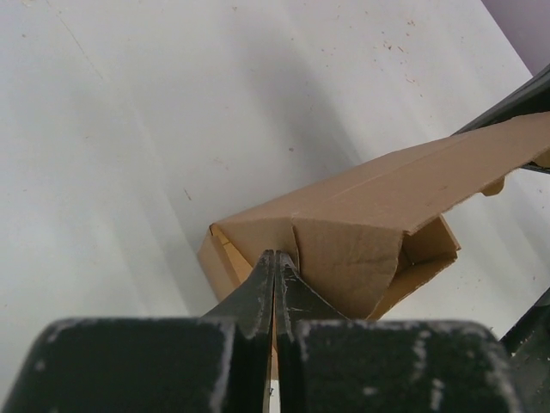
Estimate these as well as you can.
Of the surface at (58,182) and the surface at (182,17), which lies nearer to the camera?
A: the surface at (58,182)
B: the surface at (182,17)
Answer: A
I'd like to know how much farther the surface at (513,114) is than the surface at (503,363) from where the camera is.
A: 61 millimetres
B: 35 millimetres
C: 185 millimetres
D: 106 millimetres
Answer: C
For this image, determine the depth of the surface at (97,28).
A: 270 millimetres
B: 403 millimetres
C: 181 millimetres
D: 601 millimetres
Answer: A
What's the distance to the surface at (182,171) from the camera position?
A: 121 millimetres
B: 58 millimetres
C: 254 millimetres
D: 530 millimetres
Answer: C
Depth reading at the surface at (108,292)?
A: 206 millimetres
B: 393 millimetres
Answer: A
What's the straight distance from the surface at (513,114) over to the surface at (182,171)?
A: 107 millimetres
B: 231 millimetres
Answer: B
